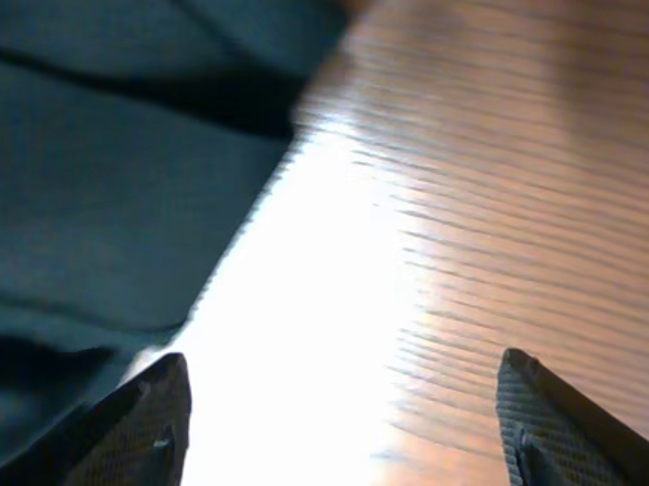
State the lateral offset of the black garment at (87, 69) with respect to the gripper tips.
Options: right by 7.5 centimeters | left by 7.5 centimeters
left by 7.5 centimeters
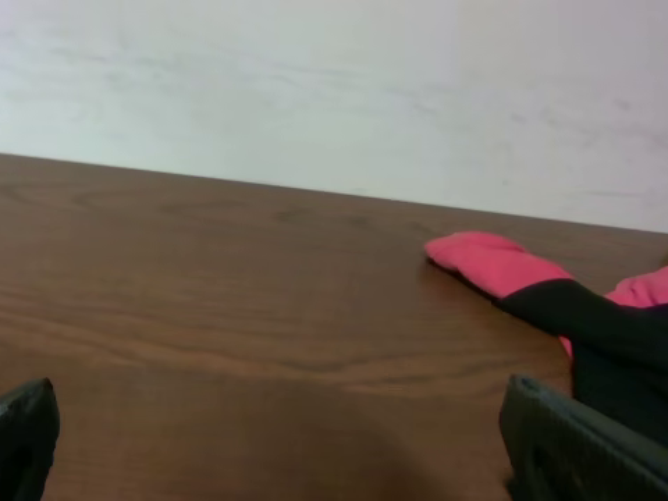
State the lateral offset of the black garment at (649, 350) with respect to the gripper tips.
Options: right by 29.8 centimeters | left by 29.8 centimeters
right by 29.8 centimeters
